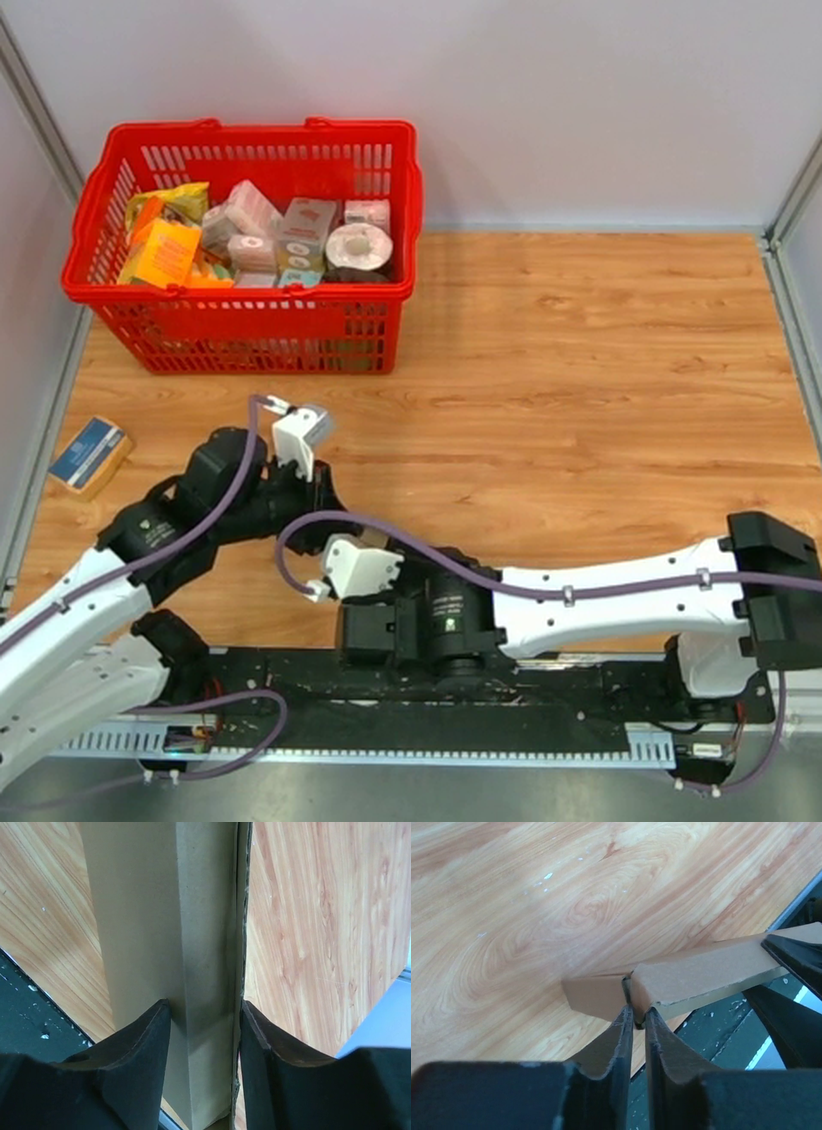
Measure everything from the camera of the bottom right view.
| required lateral move for the paper box at pixel <697, 976> | right |
| gripper advance needed to reach the paper box at pixel <697, 976> (cm) | 1.8 |
